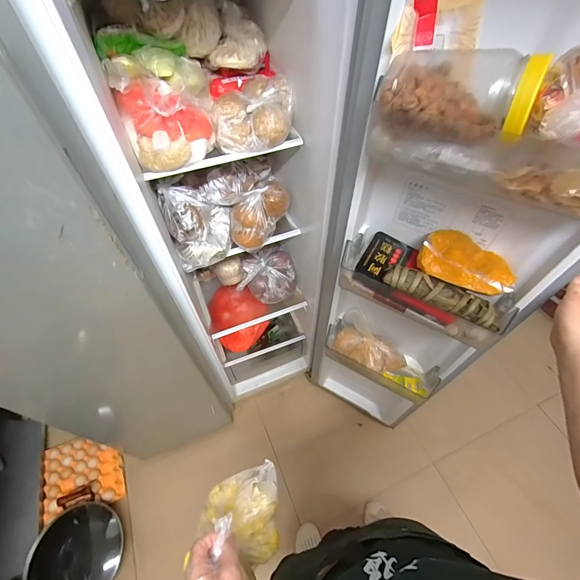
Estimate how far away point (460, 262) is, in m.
0.512
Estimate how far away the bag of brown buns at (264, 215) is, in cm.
87.5
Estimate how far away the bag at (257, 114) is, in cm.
65.4
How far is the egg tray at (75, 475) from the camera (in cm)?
130.9
